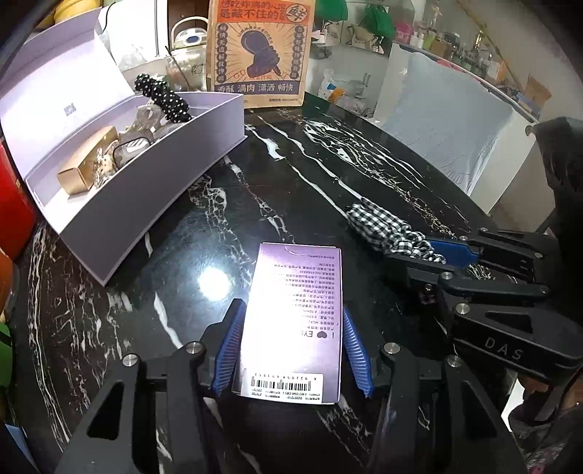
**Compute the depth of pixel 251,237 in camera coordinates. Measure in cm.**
15.9 cm

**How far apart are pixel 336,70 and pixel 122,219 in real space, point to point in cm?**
238.0 cm

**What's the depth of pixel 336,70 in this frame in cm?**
166.8 cm

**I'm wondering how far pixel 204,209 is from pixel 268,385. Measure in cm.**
14.0 cm

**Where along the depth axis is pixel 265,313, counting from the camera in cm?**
10.9 cm

